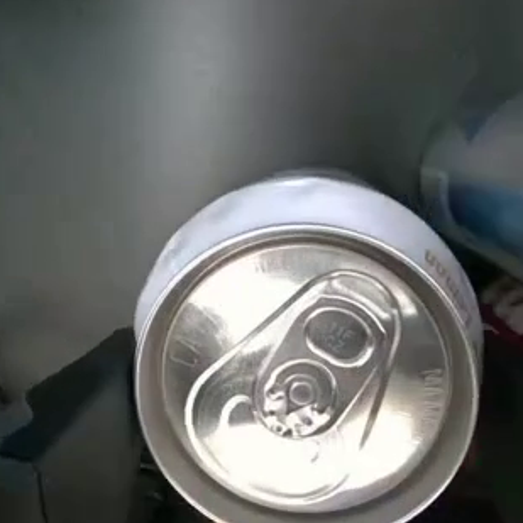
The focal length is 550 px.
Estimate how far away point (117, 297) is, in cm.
22.4
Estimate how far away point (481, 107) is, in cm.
18.8
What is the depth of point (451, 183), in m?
0.142
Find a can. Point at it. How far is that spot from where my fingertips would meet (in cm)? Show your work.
Where the fingertips would meet: at (305, 356), depth ≈ 11.0 cm
Can: at (307, 322), depth ≈ 8.4 cm
Forward = object depth − fingertip depth = 8.4 − 11.0 = -2.6 cm
Right of the fingertips ≈ -0.2 cm
Down from the fingertips ≈ -1.0 cm
Total distance = √(forward² + right² + down²) = √((-2.6)² + (-0.2)² + (-1.0)²) = 2.8 cm
